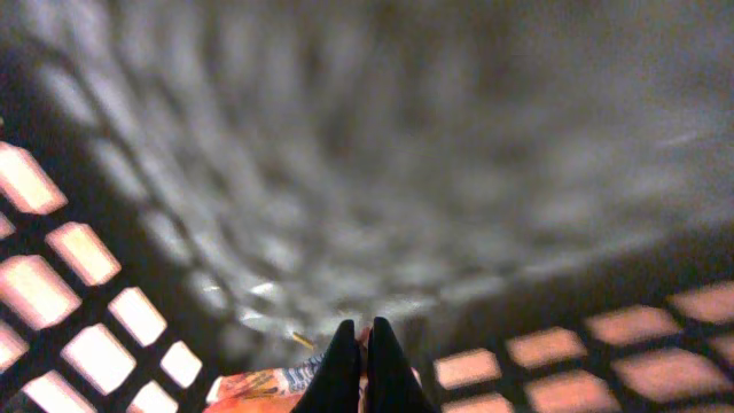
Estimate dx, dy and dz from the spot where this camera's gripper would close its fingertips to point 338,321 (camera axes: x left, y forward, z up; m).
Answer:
(0.014, 0.093, -0.024)

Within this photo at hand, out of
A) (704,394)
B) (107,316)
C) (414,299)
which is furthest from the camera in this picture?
(414,299)

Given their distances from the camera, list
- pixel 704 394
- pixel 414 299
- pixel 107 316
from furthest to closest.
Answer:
pixel 414 299
pixel 107 316
pixel 704 394

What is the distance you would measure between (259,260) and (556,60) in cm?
14.8

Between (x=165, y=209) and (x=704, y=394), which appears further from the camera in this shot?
(x=165, y=209)

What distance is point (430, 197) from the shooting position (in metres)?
0.16

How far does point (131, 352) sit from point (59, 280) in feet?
0.13

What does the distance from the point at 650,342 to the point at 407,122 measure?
0.13m

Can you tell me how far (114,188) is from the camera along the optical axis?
157mm

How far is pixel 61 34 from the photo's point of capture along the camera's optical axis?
13.6 centimetres

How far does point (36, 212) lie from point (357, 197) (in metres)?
0.12

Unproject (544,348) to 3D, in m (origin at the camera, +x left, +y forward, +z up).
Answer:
(-0.075, 0.157, -0.060)

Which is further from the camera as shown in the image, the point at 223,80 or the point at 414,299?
the point at 414,299

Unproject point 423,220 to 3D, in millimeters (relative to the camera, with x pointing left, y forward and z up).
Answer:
(-24, 162, -6)

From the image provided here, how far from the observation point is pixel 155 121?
149 millimetres

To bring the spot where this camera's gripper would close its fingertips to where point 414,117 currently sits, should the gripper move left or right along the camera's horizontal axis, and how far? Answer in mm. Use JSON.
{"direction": "right", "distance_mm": 18}

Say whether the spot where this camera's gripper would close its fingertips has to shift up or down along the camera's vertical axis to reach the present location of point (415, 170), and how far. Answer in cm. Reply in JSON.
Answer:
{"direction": "up", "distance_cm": 4.9}

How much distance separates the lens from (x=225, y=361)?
18.9 cm

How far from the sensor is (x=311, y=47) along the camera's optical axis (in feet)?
0.44

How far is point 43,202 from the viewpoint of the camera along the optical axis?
5.46 inches

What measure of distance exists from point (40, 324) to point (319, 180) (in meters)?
0.11

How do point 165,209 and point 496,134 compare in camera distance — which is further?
point 165,209

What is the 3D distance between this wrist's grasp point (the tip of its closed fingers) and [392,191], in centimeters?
7.4

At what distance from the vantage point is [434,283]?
0.578ft

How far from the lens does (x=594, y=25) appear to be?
125mm

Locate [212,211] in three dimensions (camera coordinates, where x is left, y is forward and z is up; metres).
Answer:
(0.069, 0.165, -0.002)

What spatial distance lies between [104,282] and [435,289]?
0.14 metres
